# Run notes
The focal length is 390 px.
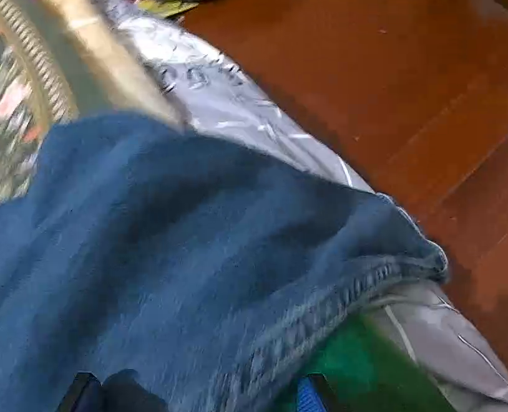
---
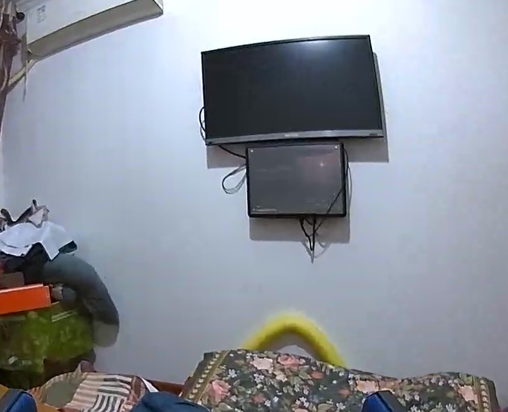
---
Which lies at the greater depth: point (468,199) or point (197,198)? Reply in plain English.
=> Point (197,198) lies farther out.
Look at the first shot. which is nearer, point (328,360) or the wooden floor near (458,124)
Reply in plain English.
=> Point (328,360) is closer.
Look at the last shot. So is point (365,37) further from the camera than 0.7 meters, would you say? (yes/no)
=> Yes
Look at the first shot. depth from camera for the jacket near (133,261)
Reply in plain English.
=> Approximately 0.123 meters.
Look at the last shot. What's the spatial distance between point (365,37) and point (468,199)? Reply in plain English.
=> The distance is about 0.766 meters.
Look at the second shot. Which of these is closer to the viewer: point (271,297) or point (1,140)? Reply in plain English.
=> Point (271,297) is the nearer one.
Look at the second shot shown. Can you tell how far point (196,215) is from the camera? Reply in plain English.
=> Maybe 1.684 meters.
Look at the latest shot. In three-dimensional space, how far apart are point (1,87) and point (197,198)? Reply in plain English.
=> 1.429 meters or so.
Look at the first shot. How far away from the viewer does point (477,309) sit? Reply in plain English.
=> Approximately 0.535 meters.
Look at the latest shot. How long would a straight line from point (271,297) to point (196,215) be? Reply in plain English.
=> Somewhere around 0.483 meters.
